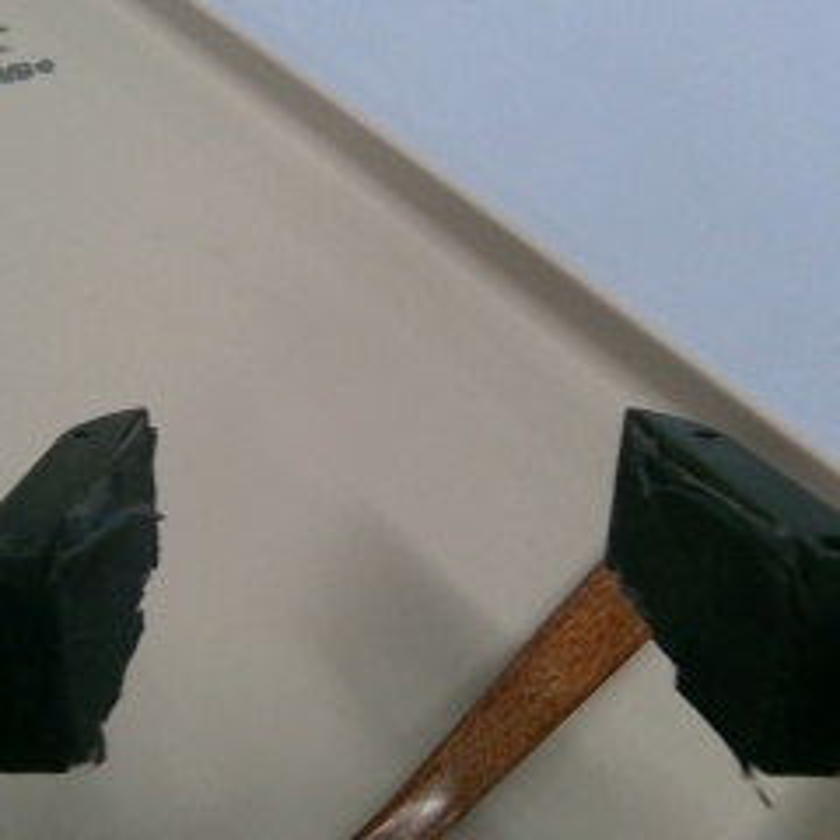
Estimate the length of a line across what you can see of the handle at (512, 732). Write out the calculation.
True size: about 1.2 cm
Edge pixels: (479, 702), (533, 751)
Size in pixels = sqrt((533 - 479)^2 + (751 - 702)^2) = 73 px
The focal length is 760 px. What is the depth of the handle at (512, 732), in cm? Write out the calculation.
Distance = focal length * true size / size in pixels = 760 * 1.2 / 73 = 12.5 cm
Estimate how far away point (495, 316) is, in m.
0.174
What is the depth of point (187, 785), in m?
0.125
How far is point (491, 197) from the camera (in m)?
0.198
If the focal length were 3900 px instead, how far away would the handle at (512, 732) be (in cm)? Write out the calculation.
Distance = focal length * true size / size in pixels = 3900 * 1.2 / 73 = 64.1 cm
